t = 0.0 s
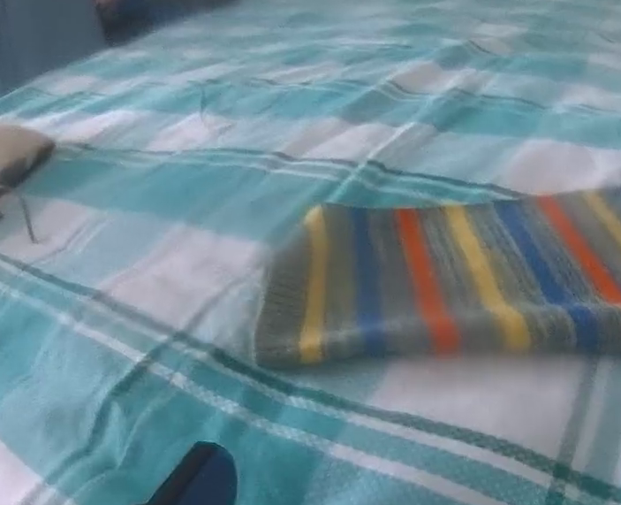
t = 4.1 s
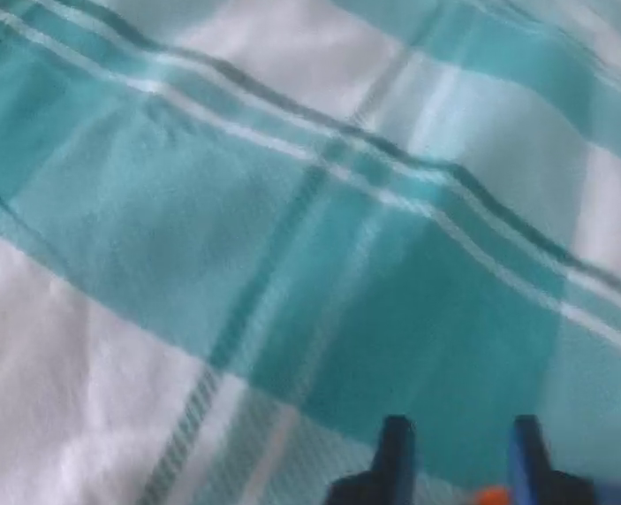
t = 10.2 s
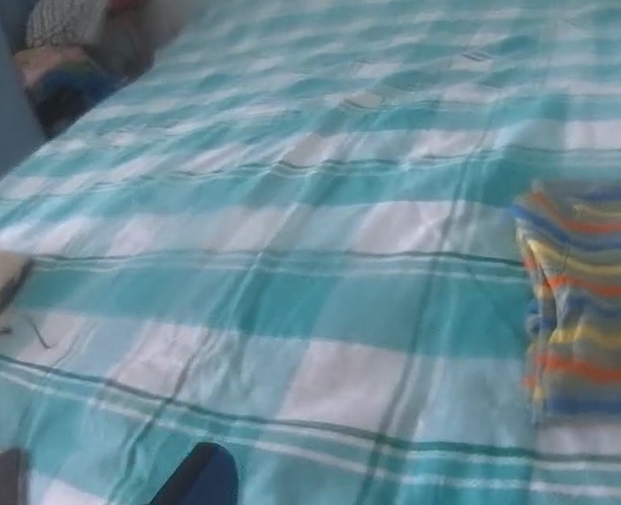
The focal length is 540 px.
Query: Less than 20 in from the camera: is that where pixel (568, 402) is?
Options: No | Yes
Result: Yes
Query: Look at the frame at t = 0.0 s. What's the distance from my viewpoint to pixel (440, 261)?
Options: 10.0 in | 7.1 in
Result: 10.0 in
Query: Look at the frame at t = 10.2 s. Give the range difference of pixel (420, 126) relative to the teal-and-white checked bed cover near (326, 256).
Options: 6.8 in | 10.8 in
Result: 6.8 in
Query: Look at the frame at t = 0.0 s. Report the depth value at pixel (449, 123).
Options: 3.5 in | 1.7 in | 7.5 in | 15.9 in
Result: 15.9 in
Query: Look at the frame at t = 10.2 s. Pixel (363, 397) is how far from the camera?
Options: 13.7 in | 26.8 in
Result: 13.7 in
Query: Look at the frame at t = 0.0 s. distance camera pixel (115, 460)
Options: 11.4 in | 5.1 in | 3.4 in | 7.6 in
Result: 7.6 in
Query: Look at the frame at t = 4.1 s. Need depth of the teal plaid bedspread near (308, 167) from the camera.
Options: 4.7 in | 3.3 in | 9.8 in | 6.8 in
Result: 6.8 in
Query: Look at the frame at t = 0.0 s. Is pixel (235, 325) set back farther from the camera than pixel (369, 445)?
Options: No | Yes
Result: Yes
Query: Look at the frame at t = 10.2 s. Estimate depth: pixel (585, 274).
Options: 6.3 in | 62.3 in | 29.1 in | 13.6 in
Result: 13.6 in
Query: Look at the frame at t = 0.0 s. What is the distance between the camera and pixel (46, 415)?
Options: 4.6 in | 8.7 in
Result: 8.7 in
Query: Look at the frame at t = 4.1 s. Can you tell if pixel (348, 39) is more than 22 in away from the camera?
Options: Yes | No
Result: No
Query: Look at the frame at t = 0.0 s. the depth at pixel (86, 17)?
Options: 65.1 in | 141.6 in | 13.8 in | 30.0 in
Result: 65.1 in
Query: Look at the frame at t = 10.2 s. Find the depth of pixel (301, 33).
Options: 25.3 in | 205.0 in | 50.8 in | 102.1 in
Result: 50.8 in
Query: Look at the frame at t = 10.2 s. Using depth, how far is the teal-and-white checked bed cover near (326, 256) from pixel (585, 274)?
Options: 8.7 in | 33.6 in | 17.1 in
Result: 8.7 in
